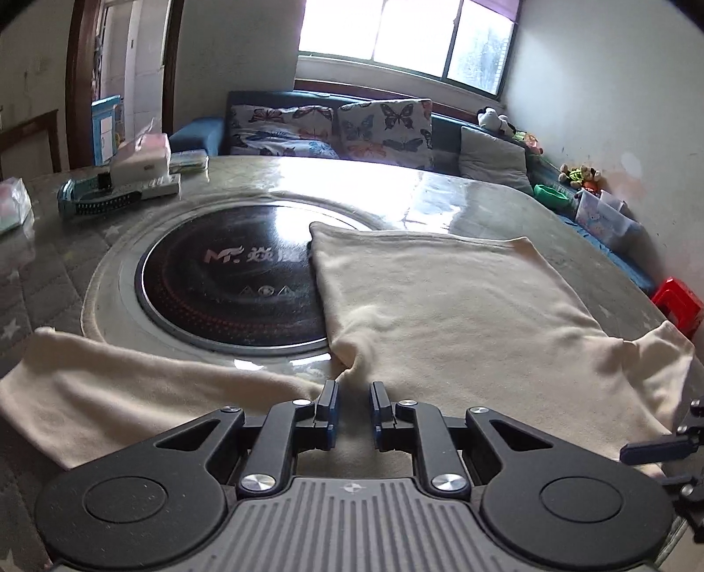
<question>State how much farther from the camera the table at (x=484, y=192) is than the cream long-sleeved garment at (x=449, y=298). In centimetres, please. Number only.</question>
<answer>31.5</answer>
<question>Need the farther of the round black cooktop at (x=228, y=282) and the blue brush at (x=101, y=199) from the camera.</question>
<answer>blue brush</answer>
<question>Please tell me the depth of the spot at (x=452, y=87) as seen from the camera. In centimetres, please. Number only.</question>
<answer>234.7</answer>
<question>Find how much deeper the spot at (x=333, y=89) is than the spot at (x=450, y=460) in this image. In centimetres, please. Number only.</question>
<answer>185.5</answer>
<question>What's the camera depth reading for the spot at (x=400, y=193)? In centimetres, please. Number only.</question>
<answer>46.7</answer>
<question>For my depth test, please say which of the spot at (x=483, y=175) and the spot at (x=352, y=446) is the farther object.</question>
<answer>spot at (x=483, y=175)</answer>
